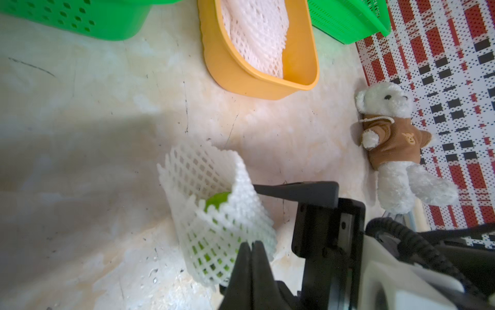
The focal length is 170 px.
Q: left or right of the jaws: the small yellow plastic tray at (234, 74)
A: left
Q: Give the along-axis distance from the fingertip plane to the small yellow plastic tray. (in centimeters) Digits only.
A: 14.3
